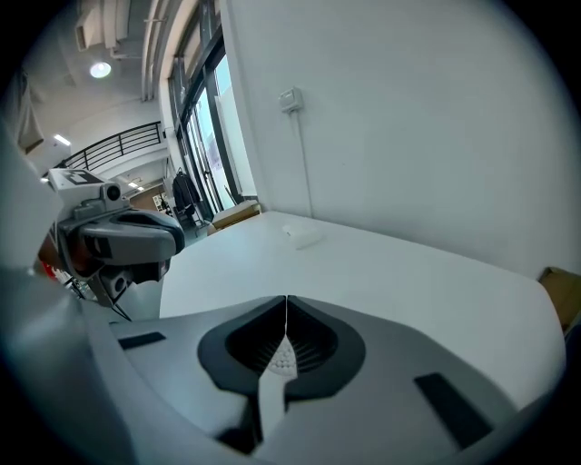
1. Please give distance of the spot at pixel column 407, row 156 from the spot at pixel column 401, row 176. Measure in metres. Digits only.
0.06
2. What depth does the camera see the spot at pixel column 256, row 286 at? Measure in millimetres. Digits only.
297
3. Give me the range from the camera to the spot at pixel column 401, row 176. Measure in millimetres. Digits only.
327
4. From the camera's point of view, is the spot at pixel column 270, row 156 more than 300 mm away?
yes
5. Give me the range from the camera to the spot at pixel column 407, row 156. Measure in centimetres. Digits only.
29
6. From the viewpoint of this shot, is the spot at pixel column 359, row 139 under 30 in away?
yes
